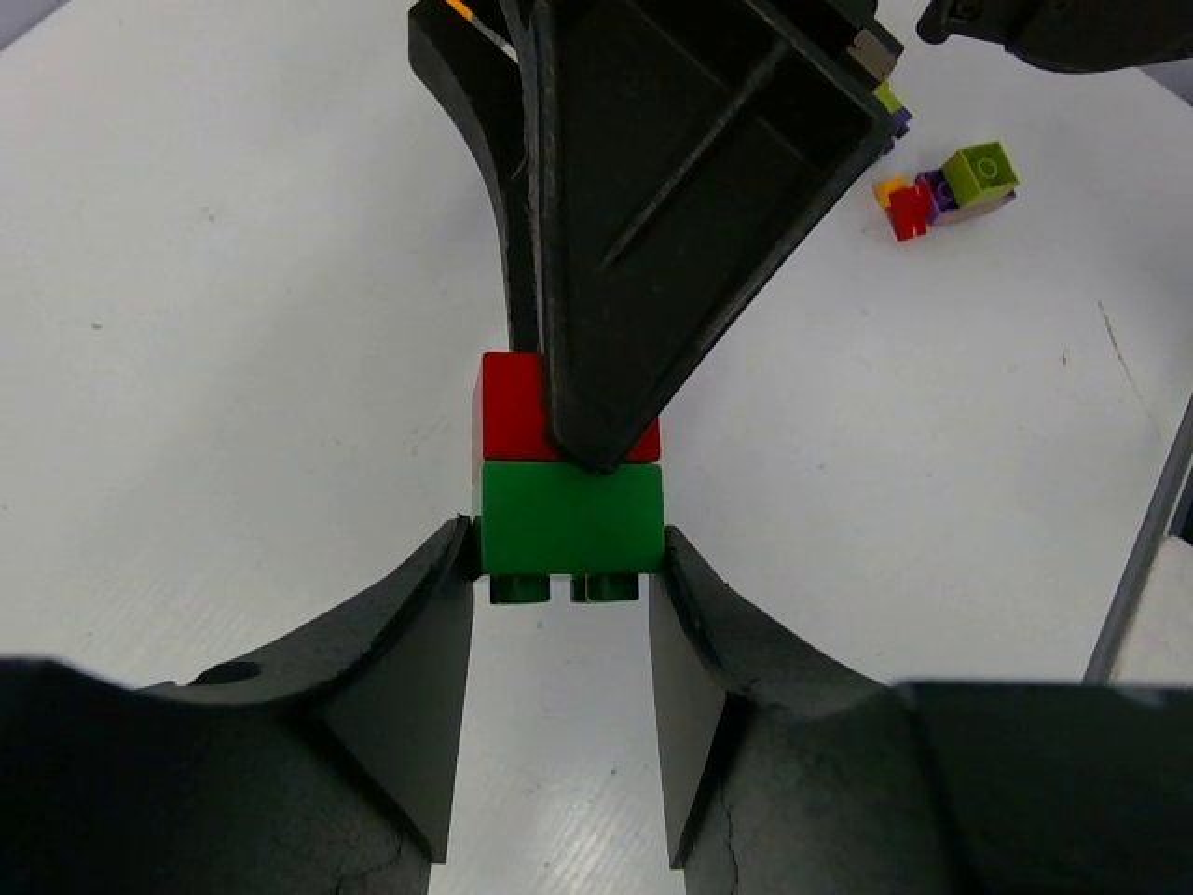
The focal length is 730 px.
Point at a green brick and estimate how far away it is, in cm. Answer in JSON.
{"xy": [548, 517], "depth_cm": 12.6}
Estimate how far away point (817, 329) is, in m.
0.441
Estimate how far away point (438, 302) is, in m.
0.400
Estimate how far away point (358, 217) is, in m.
0.404
